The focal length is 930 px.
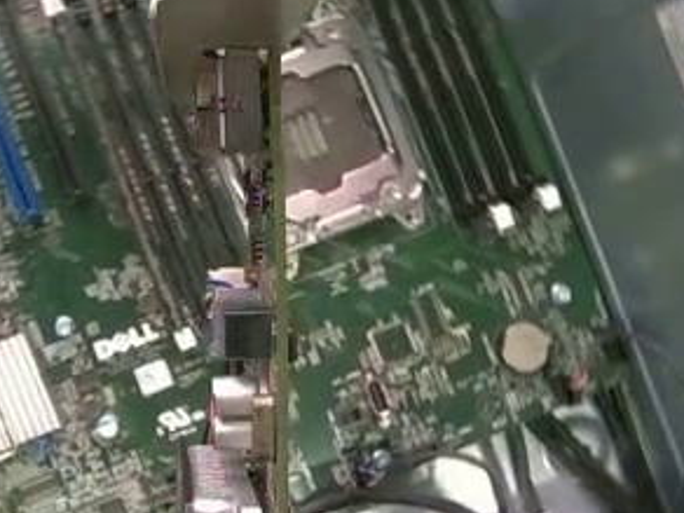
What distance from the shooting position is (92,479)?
36.2 centimetres

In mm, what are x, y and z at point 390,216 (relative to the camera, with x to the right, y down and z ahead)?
(19, -16, 389)

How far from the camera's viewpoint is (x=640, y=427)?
16.47 inches

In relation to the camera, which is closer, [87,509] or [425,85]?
[87,509]

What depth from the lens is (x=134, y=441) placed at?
36.6 cm

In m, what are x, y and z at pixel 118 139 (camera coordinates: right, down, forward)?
(-0.090, -0.048, 0.367)

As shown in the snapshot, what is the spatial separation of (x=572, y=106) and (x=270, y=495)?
26.8cm

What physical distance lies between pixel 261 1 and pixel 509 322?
0.935ft

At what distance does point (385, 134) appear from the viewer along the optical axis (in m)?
0.39

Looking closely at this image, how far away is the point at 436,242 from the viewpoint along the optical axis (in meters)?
0.39

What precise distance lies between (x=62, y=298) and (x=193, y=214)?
0.06 meters

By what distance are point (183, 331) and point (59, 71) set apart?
0.12m

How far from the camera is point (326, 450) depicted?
38.1 cm

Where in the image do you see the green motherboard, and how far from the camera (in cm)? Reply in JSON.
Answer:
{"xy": [50, 308], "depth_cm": 36.1}

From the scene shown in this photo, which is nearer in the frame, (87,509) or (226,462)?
(226,462)

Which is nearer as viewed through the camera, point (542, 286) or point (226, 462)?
point (226, 462)

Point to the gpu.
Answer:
[251,308]

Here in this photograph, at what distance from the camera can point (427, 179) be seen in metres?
0.39

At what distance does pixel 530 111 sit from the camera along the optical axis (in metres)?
0.40
